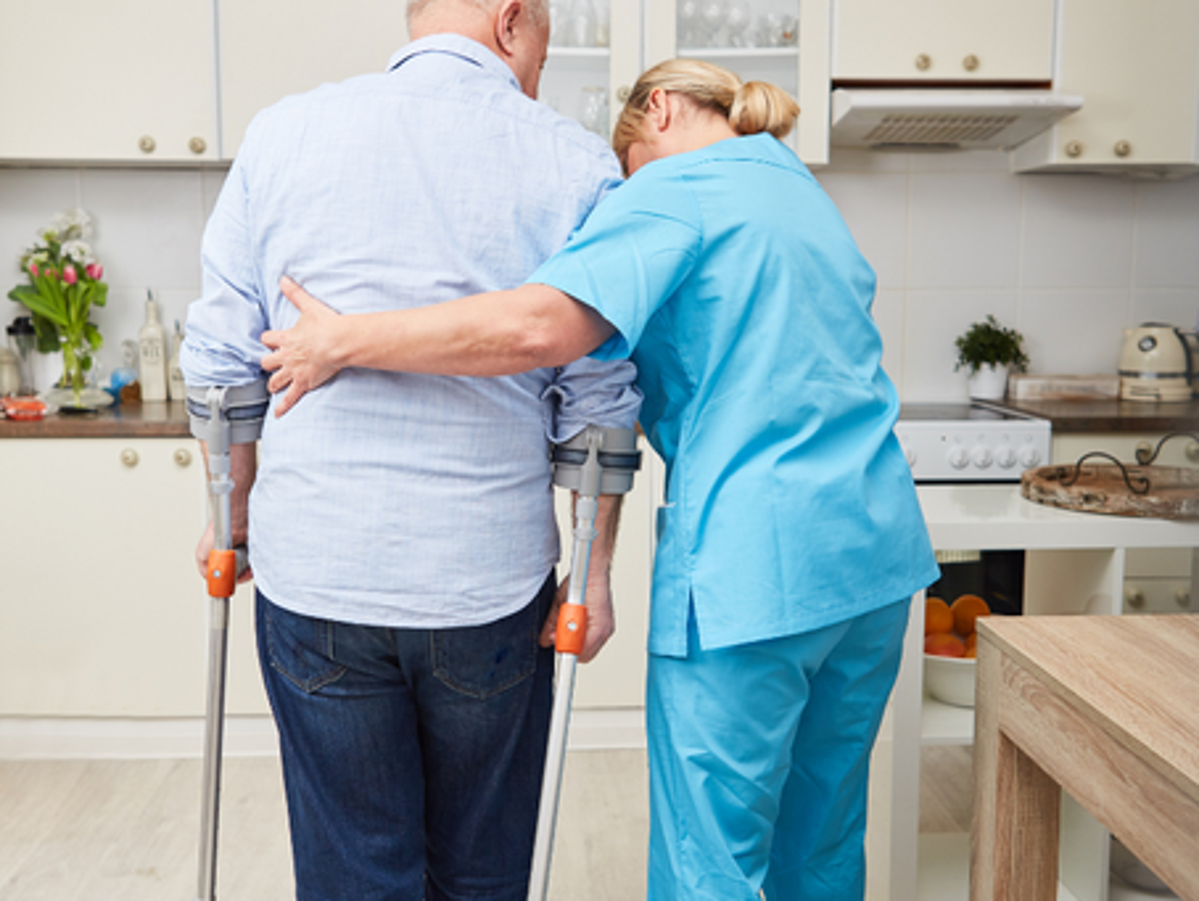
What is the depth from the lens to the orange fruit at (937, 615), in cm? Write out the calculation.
Edges: (938, 597), (938, 633)
Actual span across the line of sight ~ 6.1 cm
Apparent span = 633 - 597 = 36 px
Focal length ~ 1050 px
Depth = focal length * actual span / apparent span = 1050 * 6.1 / 36 = 177.9 cm
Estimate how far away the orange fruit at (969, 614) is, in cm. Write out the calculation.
Edges: (967, 594), (967, 636)
Actual span across the line of sight ~ 7.2 cm
Apparent span = 636 - 594 = 42 px
Depth = focal length * actual span / apparent span = 1050 * 7.2 / 42 = 180.0 cm
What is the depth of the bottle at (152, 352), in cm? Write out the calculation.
Edges: (147, 289), (152, 401)
Actual span across the line of sight ~ 29.6 cm
Apparent span = sqrt((152 - 147)**2 + (401 - 289)**2) = 112 px
Depth = focal length * actual span / apparent span = 1050 * 29.6 / 112 = 277.5 cm
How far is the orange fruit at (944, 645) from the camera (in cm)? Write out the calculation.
Edges: (924, 643), (965, 647)
Actual span across the line of sight ~ 6.6 cm
Apparent span = sqrt((965 - 924)**2 + (647 - 643)**2) = 41 px
Depth = focal length * actual span / apparent span = 1050 * 6.6 / 41 = 169.0 cm
